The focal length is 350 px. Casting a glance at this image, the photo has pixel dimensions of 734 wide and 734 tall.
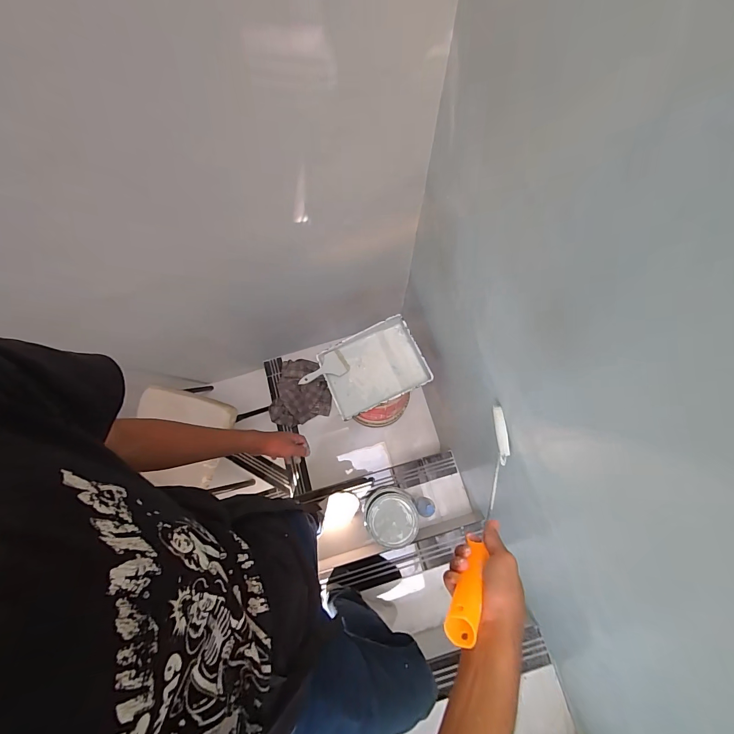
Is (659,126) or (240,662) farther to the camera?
(659,126)

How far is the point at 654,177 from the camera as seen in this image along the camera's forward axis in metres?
0.62

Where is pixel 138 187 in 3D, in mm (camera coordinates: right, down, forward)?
(-640, -501, 977)

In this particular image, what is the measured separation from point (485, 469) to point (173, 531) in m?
1.39

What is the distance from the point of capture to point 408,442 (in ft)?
6.30

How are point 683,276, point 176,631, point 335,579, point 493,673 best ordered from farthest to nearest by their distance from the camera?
point 335,579
point 683,276
point 493,673
point 176,631

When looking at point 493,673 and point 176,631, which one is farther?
point 493,673

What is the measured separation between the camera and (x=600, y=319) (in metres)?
0.83

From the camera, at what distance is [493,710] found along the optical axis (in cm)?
28.2

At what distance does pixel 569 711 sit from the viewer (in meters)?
0.94

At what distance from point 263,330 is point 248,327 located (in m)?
0.06

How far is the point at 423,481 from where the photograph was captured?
5.037 ft

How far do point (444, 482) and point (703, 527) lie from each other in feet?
2.73

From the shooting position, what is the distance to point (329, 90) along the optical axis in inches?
26.60

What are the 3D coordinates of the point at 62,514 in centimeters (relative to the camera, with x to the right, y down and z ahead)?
(-19.2, 9.3, 22.1)

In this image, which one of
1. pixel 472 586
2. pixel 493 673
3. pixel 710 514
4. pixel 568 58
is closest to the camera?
pixel 493 673

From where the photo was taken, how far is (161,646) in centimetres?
24.9

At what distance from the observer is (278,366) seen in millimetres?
1867

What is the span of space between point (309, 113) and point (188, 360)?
122.5cm

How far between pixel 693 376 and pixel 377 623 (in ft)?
3.18

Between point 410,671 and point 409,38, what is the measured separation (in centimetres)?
121.6

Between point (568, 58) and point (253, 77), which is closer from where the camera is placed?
point (568, 58)

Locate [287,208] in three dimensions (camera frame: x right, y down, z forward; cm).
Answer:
(-21.8, -43.2, 95.3)
